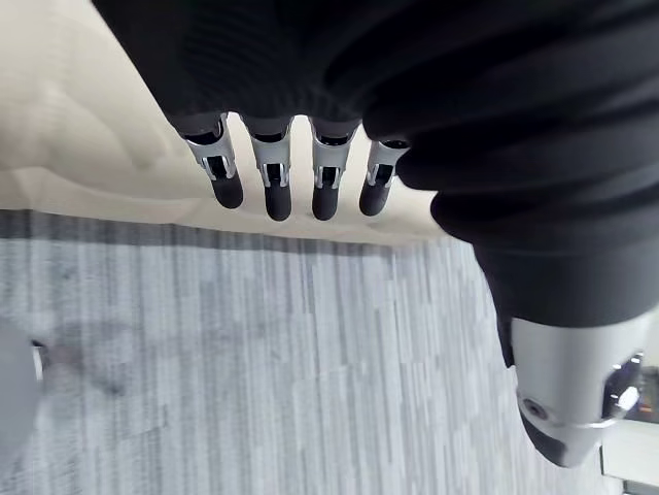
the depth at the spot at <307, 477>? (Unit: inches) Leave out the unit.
31.8

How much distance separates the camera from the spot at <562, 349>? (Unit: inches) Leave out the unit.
3.6

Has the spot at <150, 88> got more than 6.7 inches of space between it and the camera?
no

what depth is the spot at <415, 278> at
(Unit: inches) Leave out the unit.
48.2

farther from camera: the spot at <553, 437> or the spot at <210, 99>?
spot at <553, 437>

